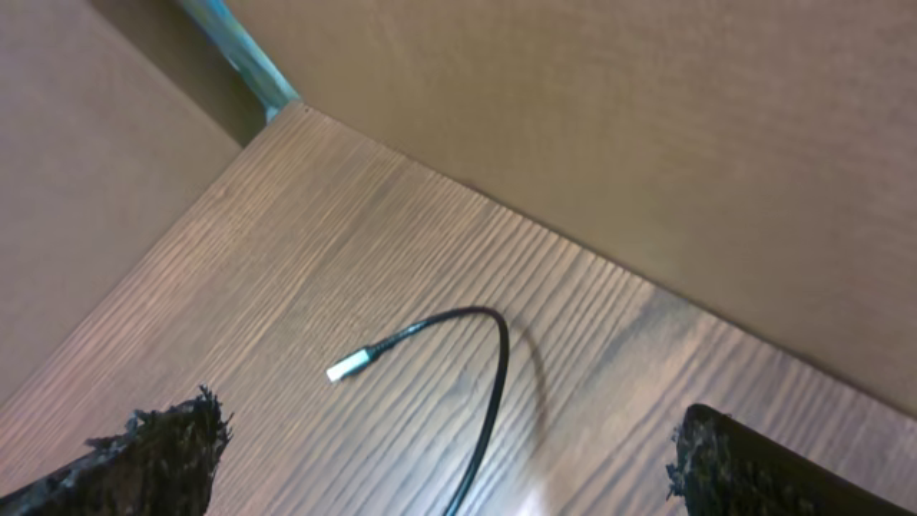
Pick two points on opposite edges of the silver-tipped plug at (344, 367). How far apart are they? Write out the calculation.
Real size: about 3.1 cm
Opposite edges: (328, 376), (369, 355)
Size in pixels = sqrt((369 - 328)^2 + (376 - 355)^2) = 46 px
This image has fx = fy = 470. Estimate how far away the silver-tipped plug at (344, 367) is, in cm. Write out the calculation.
Distance from the camera = focal length * real size / size in pixels = 470 * 3.1 / 46 = 31.7 cm
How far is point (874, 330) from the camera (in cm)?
17.9
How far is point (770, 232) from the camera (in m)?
0.170
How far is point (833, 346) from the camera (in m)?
0.205
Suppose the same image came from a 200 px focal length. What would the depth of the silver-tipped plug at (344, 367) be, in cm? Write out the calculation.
Distance from the camera = focal length * real size / size in pixels = 200 * 3.1 / 46 = 13.5 cm
